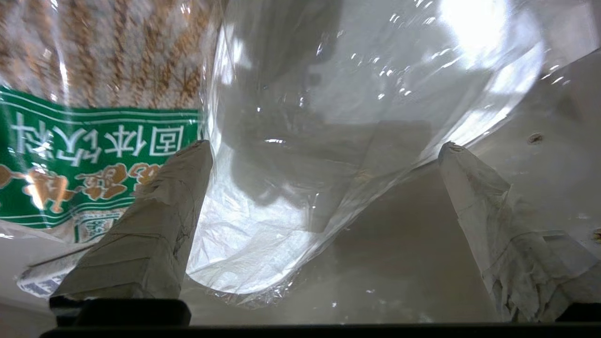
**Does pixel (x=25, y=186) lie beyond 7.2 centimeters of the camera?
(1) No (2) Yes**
2

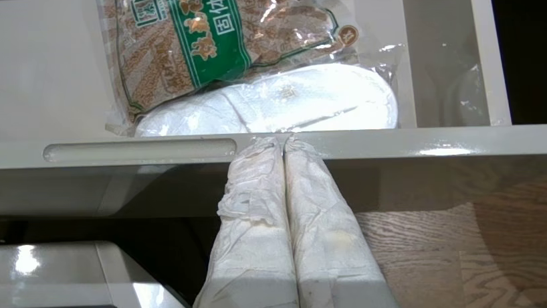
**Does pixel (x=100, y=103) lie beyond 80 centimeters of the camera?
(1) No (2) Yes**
1

